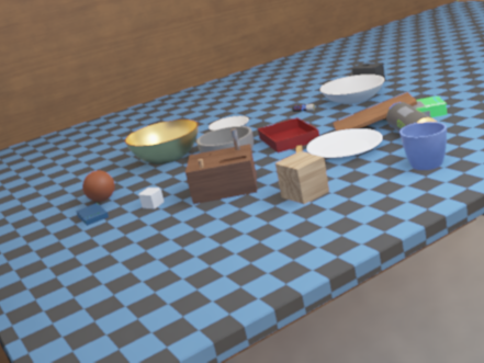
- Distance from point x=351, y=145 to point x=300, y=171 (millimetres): 248mm
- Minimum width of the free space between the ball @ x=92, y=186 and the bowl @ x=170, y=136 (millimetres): 100mm
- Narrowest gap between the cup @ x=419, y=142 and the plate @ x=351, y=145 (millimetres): 83mm
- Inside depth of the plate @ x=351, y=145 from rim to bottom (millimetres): 11mm
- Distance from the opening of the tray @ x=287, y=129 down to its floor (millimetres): 21mm
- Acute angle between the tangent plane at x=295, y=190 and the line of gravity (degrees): 1°
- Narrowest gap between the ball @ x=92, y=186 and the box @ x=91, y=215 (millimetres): 13mm
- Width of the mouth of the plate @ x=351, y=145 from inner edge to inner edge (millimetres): 133mm
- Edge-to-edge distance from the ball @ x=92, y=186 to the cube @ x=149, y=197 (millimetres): 83mm
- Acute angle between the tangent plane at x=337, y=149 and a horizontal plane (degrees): 5°
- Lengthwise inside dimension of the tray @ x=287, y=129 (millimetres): 111mm
